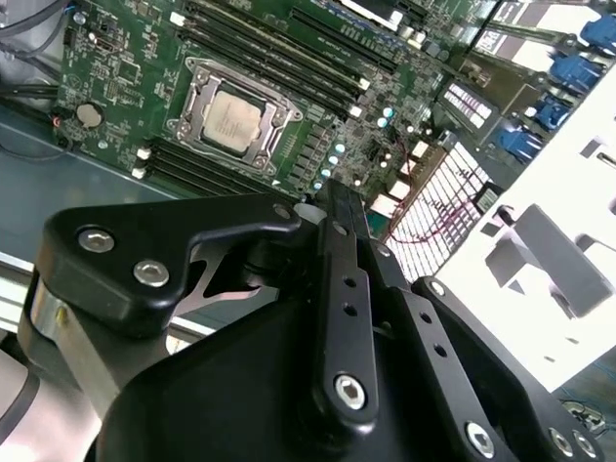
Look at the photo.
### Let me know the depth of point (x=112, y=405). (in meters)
Roughly 0.055 m.

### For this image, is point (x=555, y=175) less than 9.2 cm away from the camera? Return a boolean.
false

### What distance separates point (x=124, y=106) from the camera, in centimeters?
32.8 cm.

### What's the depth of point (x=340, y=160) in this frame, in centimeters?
34.6 cm, roughly.

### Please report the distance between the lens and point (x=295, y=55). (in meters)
I'd say 0.298 m.

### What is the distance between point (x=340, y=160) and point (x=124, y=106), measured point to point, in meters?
Close to 0.191 m.

